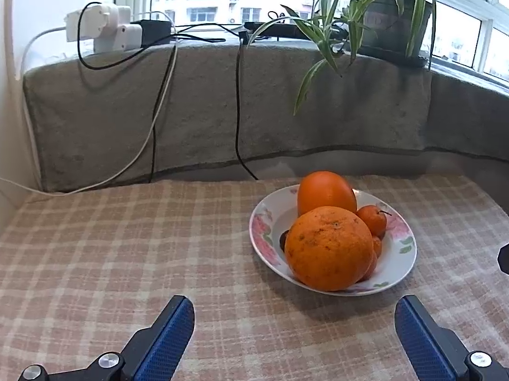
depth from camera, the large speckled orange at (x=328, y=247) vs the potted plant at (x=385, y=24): closer
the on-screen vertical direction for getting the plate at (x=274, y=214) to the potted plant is up
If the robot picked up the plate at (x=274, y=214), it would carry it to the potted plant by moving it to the right in the frame.
